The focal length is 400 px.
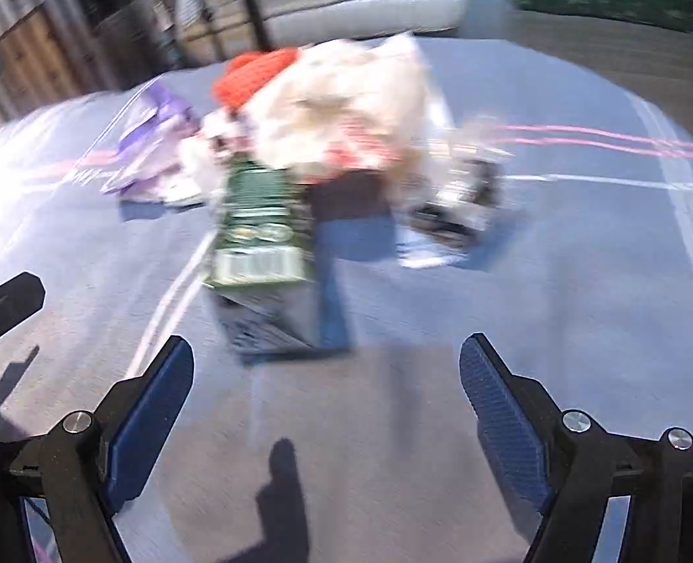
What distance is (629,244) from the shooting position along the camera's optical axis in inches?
7.36

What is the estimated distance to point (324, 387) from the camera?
0.18m

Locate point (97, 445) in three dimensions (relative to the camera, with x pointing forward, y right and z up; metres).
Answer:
(0.066, -0.050, -0.035)

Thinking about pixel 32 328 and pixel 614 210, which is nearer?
pixel 614 210

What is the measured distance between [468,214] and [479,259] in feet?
0.08

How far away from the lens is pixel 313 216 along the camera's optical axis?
0.26 meters

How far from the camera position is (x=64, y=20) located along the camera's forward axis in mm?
816

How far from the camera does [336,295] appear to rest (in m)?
0.21

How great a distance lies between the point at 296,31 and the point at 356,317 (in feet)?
4.36

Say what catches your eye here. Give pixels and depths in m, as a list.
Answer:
- carton [258,239]: 0.171 m

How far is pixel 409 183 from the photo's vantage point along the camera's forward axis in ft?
0.69

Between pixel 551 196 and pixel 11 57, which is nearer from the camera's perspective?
pixel 551 196

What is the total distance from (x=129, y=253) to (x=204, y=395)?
0.14m

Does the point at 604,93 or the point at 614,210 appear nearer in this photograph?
the point at 614,210

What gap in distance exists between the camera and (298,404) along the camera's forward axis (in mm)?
178

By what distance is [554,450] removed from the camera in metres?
0.07

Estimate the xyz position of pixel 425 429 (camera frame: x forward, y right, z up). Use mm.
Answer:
(159, 33, -63)

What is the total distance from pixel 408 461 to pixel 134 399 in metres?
0.11
